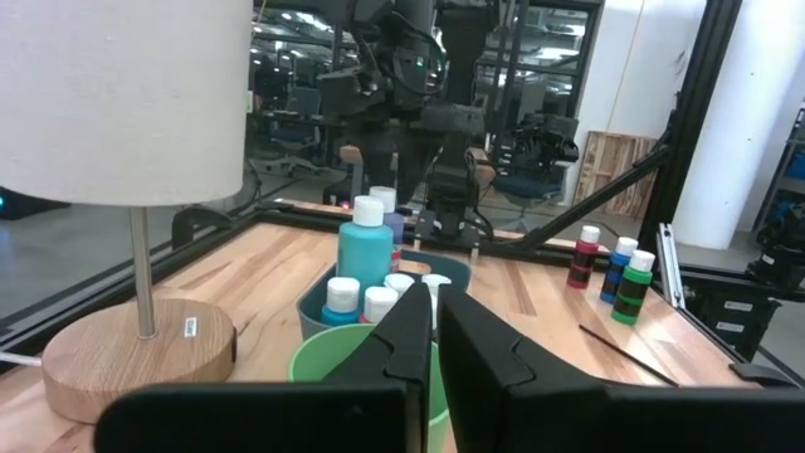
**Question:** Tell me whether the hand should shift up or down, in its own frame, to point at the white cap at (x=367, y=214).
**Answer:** down

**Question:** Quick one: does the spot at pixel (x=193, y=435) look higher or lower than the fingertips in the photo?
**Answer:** lower

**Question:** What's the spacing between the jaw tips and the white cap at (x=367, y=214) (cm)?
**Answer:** 26.1 cm

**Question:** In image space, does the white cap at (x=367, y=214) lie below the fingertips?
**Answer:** no

